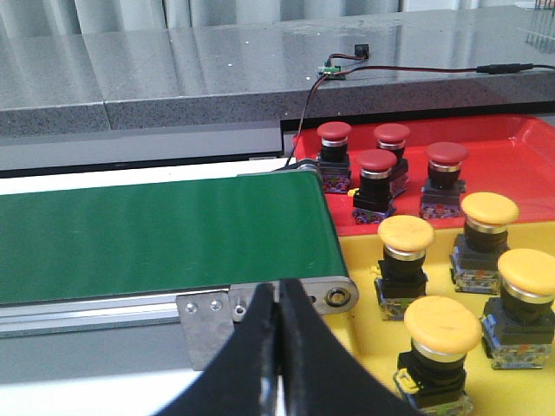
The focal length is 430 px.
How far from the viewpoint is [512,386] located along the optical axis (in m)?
0.274

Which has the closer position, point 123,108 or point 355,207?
point 355,207

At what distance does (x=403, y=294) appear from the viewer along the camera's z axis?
31.0cm

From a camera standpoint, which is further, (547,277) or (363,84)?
(363,84)

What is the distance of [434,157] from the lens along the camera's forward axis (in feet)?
1.279

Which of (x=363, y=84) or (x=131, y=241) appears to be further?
(x=363, y=84)

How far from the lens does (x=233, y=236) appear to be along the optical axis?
0.317 m

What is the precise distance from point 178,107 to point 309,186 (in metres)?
0.250

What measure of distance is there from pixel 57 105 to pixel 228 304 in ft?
1.332

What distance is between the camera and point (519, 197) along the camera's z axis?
46.7 cm

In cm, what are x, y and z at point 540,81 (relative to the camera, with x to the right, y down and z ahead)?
(33.3, -14.7, 53.9)

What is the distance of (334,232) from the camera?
1.036 feet

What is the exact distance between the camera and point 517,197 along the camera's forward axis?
46.7cm

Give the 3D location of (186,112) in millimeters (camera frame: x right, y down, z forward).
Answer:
(-113, -110, 546)

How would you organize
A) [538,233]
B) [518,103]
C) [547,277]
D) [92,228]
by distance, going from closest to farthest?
[547,277], [92,228], [538,233], [518,103]

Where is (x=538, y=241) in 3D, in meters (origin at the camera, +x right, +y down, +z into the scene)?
(0.228, 0.037, 0.372)

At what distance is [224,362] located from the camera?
0.076 metres

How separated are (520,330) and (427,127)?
1.182ft

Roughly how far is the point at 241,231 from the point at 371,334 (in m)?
0.122

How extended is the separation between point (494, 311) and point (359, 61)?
45.7cm

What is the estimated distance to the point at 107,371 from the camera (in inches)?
11.94

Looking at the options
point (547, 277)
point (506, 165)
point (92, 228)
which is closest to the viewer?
point (547, 277)

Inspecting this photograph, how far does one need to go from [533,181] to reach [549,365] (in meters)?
0.269
